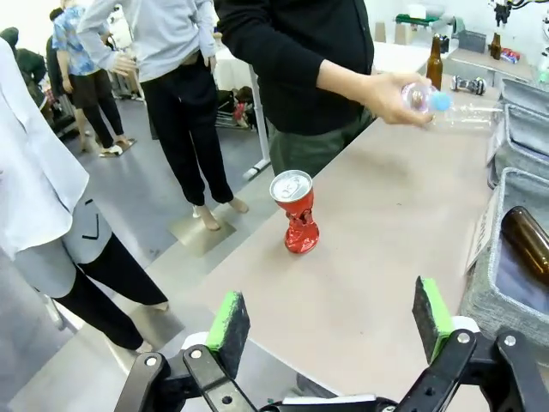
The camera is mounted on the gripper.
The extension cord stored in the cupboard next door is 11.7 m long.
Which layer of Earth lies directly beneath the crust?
The mantle
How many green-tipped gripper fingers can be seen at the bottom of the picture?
There are two green-tipped gripper fingers.
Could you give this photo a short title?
Robot gripper facing a tabletop
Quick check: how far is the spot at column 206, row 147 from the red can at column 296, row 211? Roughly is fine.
Approximately 1244 mm
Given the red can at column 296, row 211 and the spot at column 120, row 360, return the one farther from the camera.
The spot at column 120, row 360
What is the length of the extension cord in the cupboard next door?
11.7 m
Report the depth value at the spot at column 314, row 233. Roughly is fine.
Approximately 439 mm
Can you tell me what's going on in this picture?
A robot gripper points toward a table with a dented can on it, while a person in dark clothing holds a clear plastic bottle and mannequins stand nearby.
